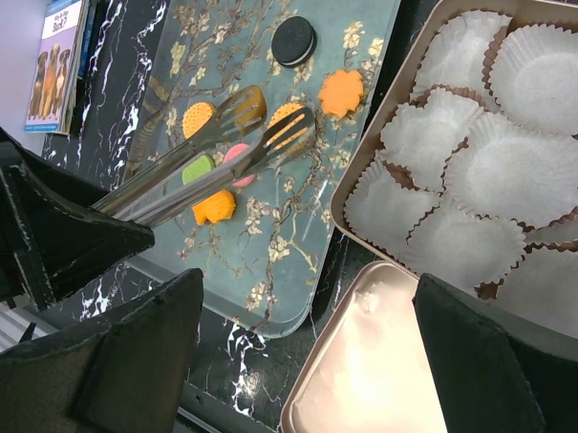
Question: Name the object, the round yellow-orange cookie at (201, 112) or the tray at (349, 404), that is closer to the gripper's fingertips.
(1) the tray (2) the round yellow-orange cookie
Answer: (1)

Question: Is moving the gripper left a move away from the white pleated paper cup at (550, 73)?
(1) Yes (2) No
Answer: (1)

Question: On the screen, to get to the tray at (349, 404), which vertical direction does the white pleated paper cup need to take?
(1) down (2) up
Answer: (1)

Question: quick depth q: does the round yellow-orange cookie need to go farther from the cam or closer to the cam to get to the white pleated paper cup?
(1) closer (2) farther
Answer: (1)

